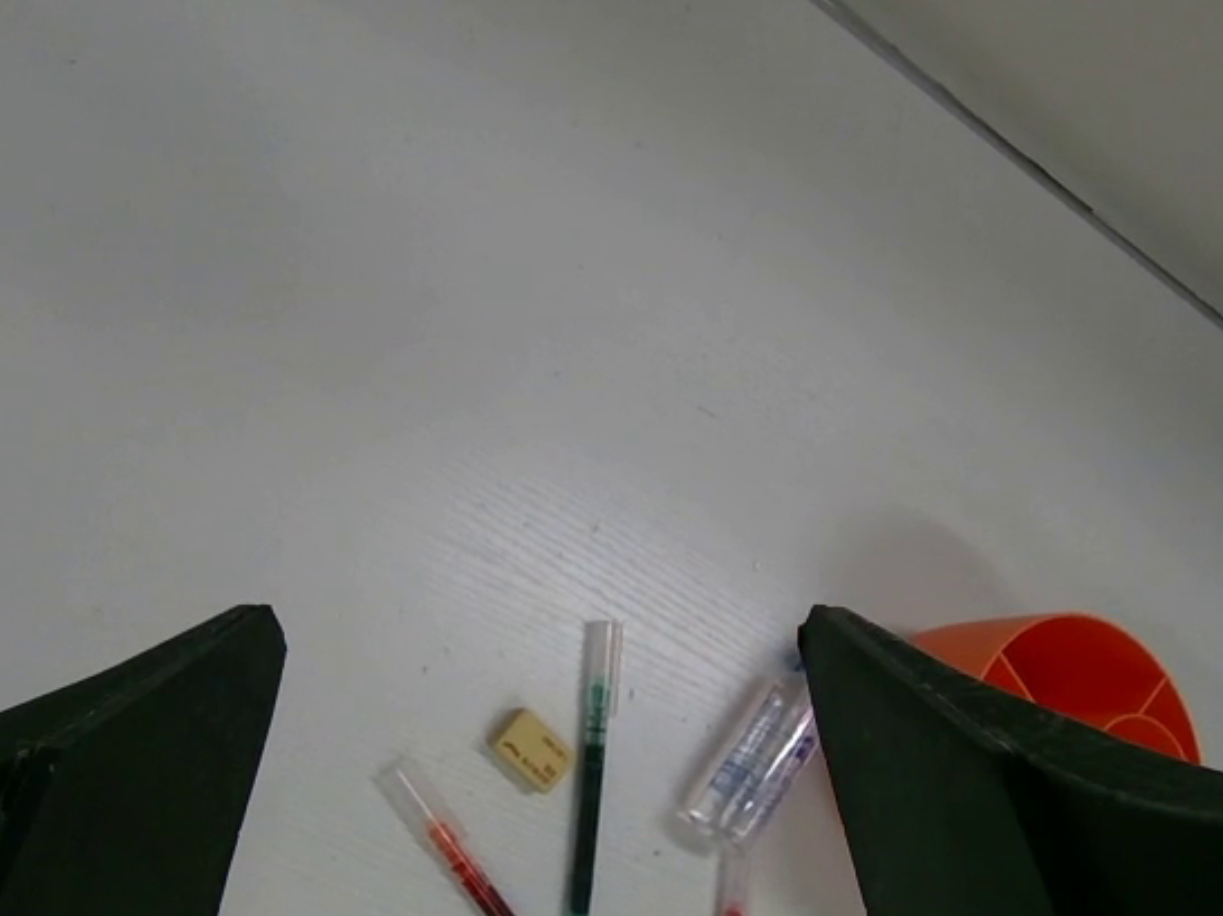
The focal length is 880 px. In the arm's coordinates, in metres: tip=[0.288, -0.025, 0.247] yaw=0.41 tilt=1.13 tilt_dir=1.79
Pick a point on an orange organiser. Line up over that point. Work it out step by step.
Orange organiser: pixel (1078, 666)
Where the gripper would land: (361, 675)
Offset right in the image ≈ 0.329 m
Offset up in the image ≈ 0.003 m
Image right, in the arm's axes = (cos(yaw), sin(yaw)) = (cos(0.41), sin(0.41)) = (0.917, 0.399)
Image up, in the arm's axes = (-sin(yaw), cos(yaw)) = (-0.399, 0.917)
Move = offset right × image right + offset up × image up = 0.329 × (0.917, 0.399) + 0.003 × (-0.399, 0.917) = (0.300, 0.134) m
Target = tip + move = (0.288, -0.025) + (0.300, 0.134) = (0.588, 0.109) m
Distance to move = √(0.300² + 0.134²) = 0.329 m
Already lined up (within 0.02 m)? 0.329 ≥ 0.02, so no
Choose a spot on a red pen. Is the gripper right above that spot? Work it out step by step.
Red pen: pixel (735, 861)
Where the gripper would land: (361, 675)
Offset right in the image ≈ 0.176 m
Offset up in the image ≈ -0.085 m
Image right, in the arm's axes = (cos(yaw), sin(yaw)) = (cos(0.41), sin(0.41)) = (0.917, 0.399)
Image up, in the arm's axes = (-sin(yaw), cos(yaw)) = (-0.399, 0.917)
Move = offset right × image right + offset up × image up = 0.176 × (0.917, 0.399) + (-0.085) × (-0.399, 0.917) = (0.195, -0.008) m
Target = tip + move = (0.288, -0.025) + (0.195, -0.008) = (0.483, -0.033) m
Distance to move = √(0.195² + (-0.008)²) = 0.195 m
Lined up (within 0.02 m)? 0.195 ≥ 0.02, so no
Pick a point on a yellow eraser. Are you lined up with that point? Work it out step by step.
Yellow eraser: pixel (531, 751)
Where the gripper would land: (361, 675)
Offset right in the image ≈ 0.071 m
Offset up in the image ≈ -0.032 m
Image right, in the arm's axes = (cos(yaw), sin(yaw)) = (cos(0.41), sin(0.41)) = (0.917, 0.399)
Image up, in the arm's axes = (-sin(yaw), cos(yaw)) = (-0.399, 0.917)
Move = offset right × image right + offset up × image up = 0.071 × (0.917, 0.399) + (-0.032) × (-0.399, 0.917) = (0.078, -0.001) m
Target = tip + move = (0.288, -0.025) + (0.078, -0.001) = (0.366, -0.026) m
Distance to move = √(0.078² + (-0.001)²) = 0.078 m
Lined up (within 0.02 m)? 0.078 ≥ 0.02, so no
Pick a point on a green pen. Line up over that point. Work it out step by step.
Green pen: pixel (605, 632)
Where the gripper would land: (361, 675)
Offset right in the image ≈ 0.109 m
Offset up in the image ≈ 0.020 m
Image right, in the arm's axes = (cos(yaw), sin(yaw)) = (cos(0.41), sin(0.41)) = (0.917, 0.399)
Image up, in the arm's axes = (-sin(yaw), cos(yaw)) = (-0.399, 0.917)
Move = offset right × image right + offset up × image up = 0.109 × (0.917, 0.399) + 0.020 × (-0.399, 0.917) = (0.092, 0.062) m
Target = tip + move = (0.288, -0.025) + (0.092, 0.062) = (0.380, 0.037) m
Distance to move = √(0.092² + 0.062²) = 0.111 m
Already lined up (within 0.02 m)? 0.111 ≥ 0.02, so no
